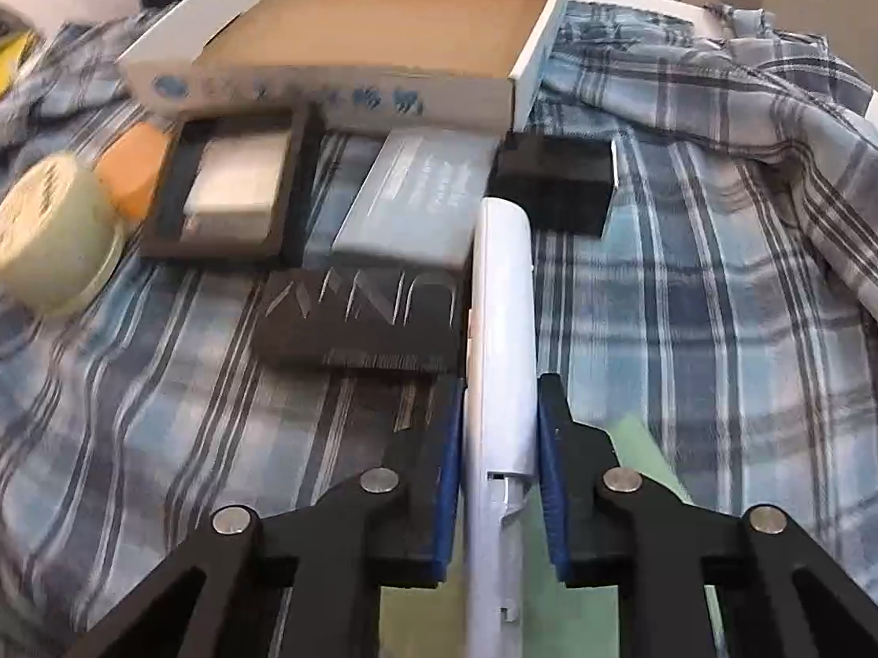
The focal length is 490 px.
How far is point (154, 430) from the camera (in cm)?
13.1
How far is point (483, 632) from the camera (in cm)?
6.7
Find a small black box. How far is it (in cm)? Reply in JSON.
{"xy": [557, 182], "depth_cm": 16.2}
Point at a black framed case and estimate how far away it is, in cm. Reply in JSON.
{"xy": [232, 190], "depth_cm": 17.2}
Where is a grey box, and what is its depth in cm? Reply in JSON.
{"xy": [413, 199], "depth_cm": 16.8}
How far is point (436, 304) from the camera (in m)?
0.146
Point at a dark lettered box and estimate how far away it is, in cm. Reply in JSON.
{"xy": [358, 316], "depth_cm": 14.3}
